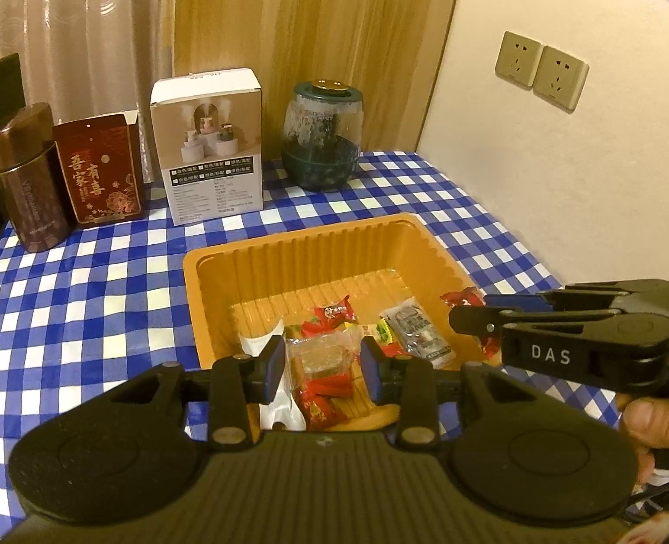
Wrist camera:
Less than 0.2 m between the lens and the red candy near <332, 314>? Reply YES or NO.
NO.

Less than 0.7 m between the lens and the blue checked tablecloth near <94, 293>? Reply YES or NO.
YES.

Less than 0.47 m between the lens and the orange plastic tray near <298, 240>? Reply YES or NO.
YES.

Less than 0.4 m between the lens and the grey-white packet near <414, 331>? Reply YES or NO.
YES.

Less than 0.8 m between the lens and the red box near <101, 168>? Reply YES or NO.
YES.

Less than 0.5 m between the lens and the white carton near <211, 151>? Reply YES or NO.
YES.

